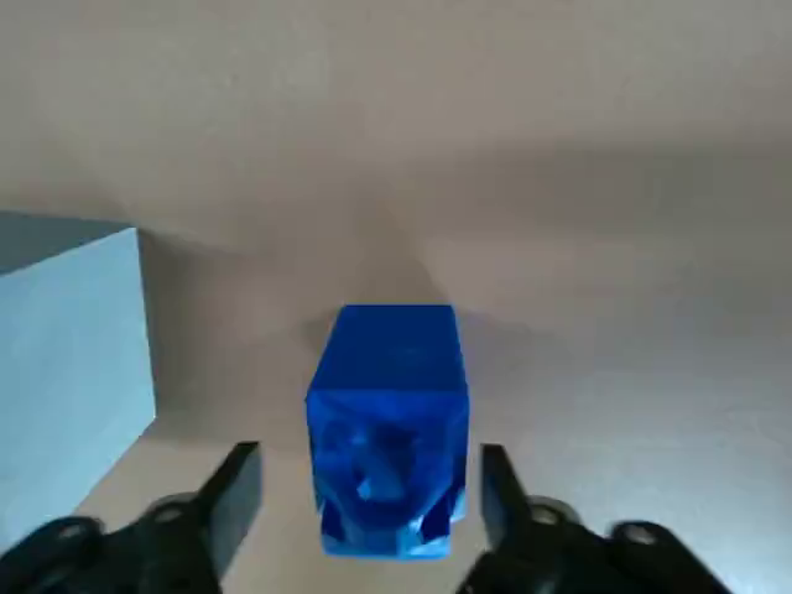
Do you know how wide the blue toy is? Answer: 41 mm.
